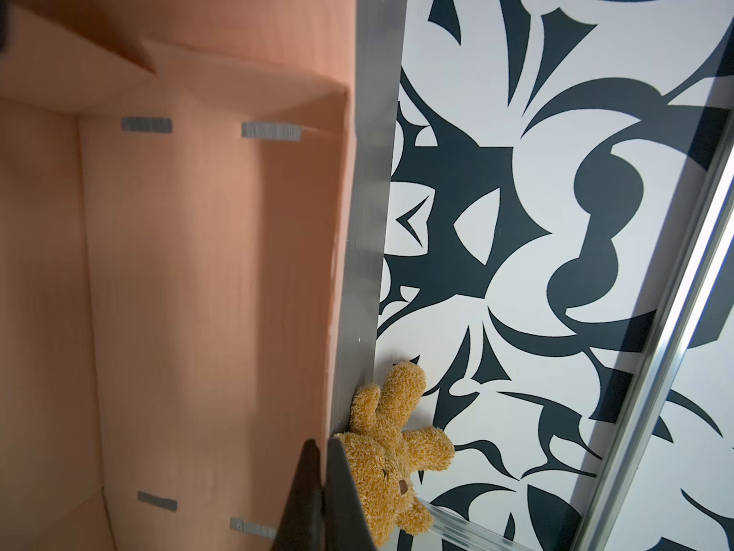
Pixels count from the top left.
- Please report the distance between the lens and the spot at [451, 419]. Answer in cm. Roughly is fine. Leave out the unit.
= 66
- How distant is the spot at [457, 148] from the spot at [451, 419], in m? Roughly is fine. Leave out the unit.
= 0.49
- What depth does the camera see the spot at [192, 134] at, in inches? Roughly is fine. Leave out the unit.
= 4
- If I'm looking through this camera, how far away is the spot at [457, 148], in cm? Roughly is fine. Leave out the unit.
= 53
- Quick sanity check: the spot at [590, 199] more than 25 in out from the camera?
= No
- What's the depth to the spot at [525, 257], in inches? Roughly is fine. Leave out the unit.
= 21
